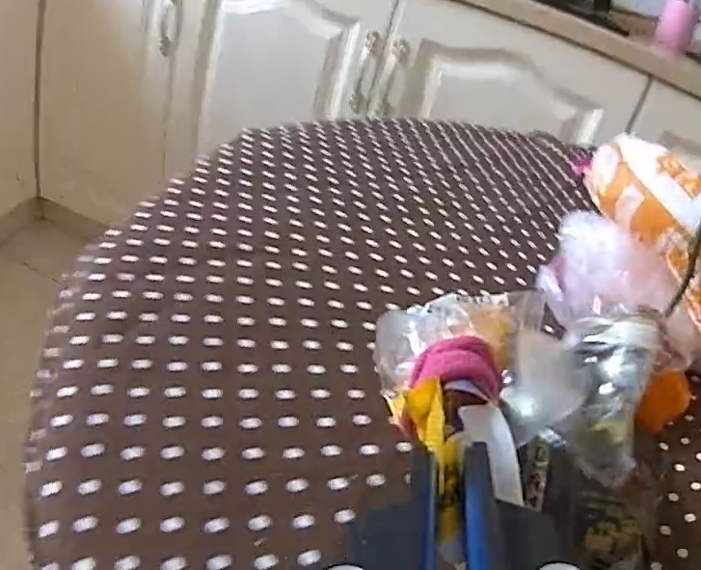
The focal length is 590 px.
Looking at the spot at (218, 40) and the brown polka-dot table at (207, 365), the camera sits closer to the brown polka-dot table at (207, 365).
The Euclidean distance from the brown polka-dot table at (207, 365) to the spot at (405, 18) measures 81.7 centimetres.
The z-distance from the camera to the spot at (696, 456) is 20.0 centimetres.
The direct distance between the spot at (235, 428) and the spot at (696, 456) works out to 17.6 centimetres.
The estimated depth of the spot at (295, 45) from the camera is 95.8 centimetres.
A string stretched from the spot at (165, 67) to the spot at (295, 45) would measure 28.9 centimetres.
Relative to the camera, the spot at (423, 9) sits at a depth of 85.1 centimetres.
